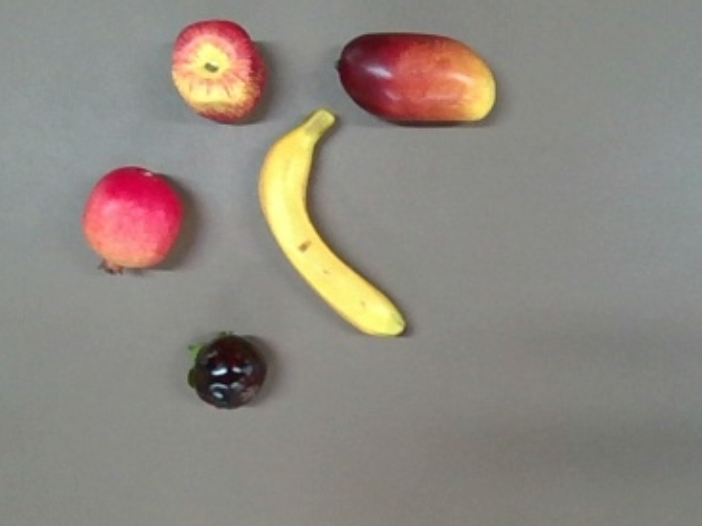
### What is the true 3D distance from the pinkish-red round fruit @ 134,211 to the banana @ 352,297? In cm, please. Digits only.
18.0

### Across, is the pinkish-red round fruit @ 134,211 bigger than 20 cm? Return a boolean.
False

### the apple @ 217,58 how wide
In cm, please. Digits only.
7.0

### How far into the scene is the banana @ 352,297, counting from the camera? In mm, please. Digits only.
596

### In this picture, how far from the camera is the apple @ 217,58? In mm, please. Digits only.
546

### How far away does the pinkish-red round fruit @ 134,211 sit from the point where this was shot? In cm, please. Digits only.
56.2

